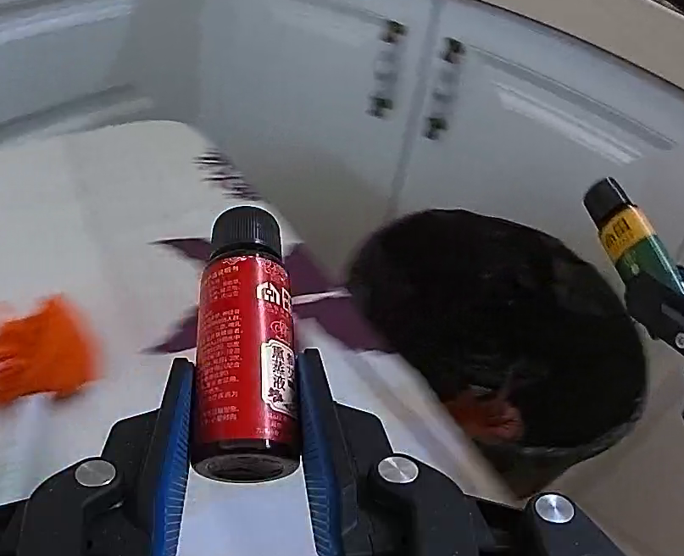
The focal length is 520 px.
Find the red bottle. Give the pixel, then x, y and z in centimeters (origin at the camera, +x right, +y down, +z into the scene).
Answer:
(244, 354), at (-2.0, 1.6, 10.8)

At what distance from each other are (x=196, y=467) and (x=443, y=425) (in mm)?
149

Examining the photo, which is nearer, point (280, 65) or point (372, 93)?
point (372, 93)

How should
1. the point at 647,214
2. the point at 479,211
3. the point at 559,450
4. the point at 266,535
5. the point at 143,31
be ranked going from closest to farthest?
the point at 266,535
the point at 559,450
the point at 647,214
the point at 479,211
the point at 143,31

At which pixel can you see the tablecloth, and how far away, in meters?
(35,218), 0.278 meters

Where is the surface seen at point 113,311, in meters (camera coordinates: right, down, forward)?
(-0.112, 0.018, 0.238)

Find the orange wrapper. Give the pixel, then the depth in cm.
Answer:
(35, 354), 17.7 cm

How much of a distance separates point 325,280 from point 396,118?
1.248ft

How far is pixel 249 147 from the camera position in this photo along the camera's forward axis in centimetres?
79.0

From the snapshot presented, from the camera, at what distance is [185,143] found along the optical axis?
37.5cm

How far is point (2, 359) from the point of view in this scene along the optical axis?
0.567 feet

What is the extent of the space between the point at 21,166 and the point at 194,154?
5.17 inches

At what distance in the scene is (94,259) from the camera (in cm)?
26.3

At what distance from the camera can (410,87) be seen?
571mm

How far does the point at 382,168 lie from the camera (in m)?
0.653

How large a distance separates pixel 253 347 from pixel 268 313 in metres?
0.010

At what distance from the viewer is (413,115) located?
0.588m

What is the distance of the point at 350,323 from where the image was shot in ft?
0.861

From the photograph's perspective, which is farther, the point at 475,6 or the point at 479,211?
the point at 479,211

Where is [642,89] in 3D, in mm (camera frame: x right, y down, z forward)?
(293, -167, 409)
